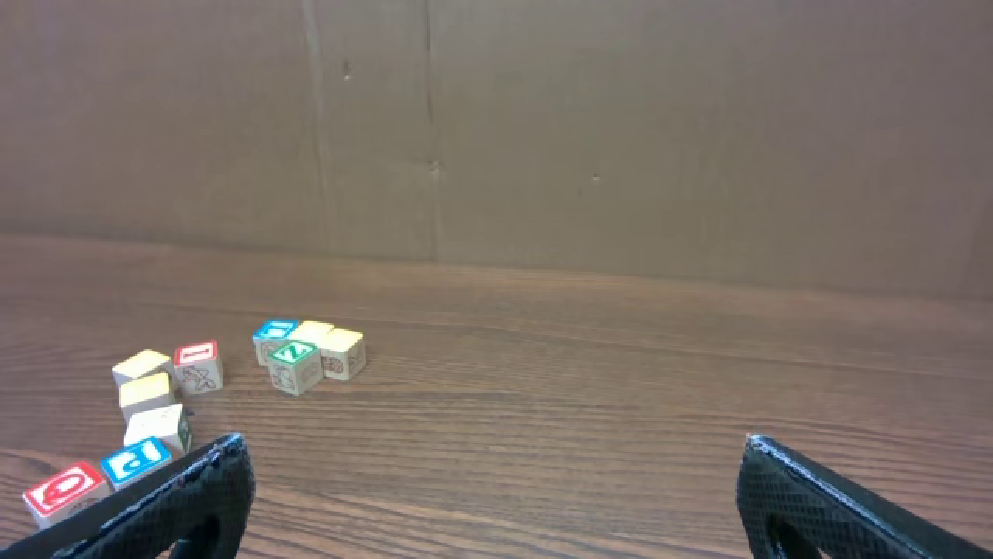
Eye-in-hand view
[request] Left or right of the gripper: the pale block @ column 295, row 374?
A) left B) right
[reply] A) left
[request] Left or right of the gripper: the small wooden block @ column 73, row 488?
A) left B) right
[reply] A) left
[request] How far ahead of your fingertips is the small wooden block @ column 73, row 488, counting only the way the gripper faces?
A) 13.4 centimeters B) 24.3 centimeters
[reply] A) 13.4 centimeters
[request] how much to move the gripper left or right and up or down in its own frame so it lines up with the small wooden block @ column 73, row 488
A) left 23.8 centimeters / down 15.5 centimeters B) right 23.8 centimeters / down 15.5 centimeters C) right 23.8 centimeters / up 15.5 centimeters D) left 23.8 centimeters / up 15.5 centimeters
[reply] A) left 23.8 centimeters / down 15.5 centimeters
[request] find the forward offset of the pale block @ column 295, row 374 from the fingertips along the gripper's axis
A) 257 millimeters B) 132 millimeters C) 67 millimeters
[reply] A) 257 millimeters
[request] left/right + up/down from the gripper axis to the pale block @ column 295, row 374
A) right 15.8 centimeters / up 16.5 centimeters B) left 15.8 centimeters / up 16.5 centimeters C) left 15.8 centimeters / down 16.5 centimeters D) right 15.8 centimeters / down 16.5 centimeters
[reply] C) left 15.8 centimeters / down 16.5 centimeters
